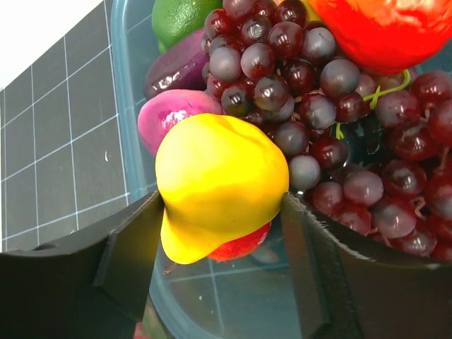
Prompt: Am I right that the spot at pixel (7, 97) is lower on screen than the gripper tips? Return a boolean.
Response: false

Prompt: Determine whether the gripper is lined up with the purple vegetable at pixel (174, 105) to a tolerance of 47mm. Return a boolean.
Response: true

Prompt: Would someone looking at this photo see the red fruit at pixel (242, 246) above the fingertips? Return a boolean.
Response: false

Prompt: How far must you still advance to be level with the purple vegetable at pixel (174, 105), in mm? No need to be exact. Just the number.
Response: 74

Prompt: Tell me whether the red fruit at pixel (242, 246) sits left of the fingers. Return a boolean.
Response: false

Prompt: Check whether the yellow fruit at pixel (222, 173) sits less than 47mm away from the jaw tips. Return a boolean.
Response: true

